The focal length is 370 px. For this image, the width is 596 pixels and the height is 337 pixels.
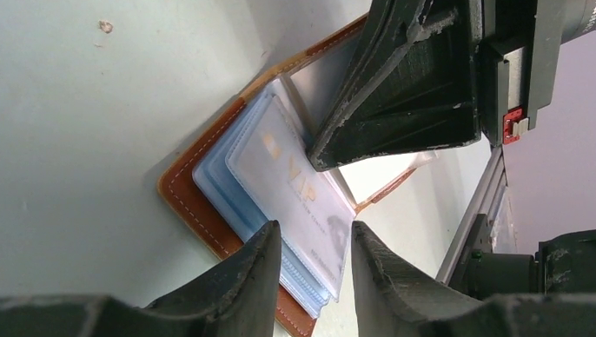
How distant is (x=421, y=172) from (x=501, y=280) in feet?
0.49

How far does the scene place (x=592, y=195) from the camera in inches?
22.82

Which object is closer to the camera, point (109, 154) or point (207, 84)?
point (109, 154)

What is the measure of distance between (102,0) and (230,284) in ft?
0.33

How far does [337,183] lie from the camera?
207 millimetres

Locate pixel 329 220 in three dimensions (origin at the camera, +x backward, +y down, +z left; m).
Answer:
(-0.192, 0.027, -0.017)

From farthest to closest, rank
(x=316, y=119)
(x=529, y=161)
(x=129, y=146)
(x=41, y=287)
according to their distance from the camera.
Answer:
(x=529, y=161)
(x=316, y=119)
(x=129, y=146)
(x=41, y=287)

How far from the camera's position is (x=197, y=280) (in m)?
0.09

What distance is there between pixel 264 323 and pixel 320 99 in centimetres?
12.1

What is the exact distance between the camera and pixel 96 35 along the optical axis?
12.3 cm

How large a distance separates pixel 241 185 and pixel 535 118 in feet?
0.40

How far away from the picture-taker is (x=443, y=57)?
0.502 ft

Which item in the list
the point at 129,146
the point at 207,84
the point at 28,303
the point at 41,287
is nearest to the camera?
the point at 28,303

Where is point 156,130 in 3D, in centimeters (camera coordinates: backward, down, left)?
(-13.5, -1.3, 5.0)

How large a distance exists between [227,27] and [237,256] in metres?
0.11

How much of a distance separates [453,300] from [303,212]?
109 mm

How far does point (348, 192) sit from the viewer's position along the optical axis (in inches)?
8.42

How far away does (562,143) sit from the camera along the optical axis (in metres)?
0.58

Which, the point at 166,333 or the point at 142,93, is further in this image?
the point at 142,93

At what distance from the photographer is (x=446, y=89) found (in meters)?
0.16

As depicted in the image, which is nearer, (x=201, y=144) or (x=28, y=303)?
(x=28, y=303)

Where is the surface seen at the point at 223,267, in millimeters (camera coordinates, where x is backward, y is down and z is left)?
(-96, 26, 19)

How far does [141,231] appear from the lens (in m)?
0.13
